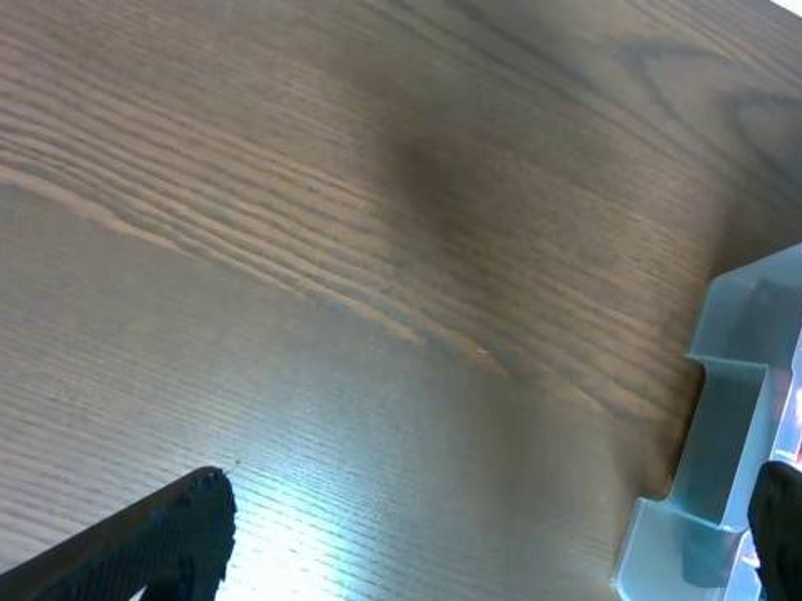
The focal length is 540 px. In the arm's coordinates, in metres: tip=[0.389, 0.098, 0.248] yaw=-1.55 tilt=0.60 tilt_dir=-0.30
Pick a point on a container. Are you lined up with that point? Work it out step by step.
Container: pixel (771, 303)
Where the gripper would land if it went straight down: (391, 399)
Error right in the image ~ 0.219 m
Error up in the image ~ 0.060 m
Image right, in the arm's axes = (cos(yaw), sin(yaw)) = (cos(-1.55), sin(-1.55)) = (0.021, -1.000)
Image up, in the arm's axes = (-sin(yaw), cos(yaw)) = (1.000, 0.021)
Move = error right * image right + error up * image up = 0.219 * (0.021, -1.000) + 0.060 * (1.000, 0.021) = (0.065, -0.218) m
Target = tip + move = (0.389, 0.098) + (0.065, -0.218) = (0.454, -0.120) m
Distance to move = sqrt(0.065**2 + (-0.218)**2) = 0.227 m
Lined up (within 0.02 m)? 0.227 >= 0.02, so no
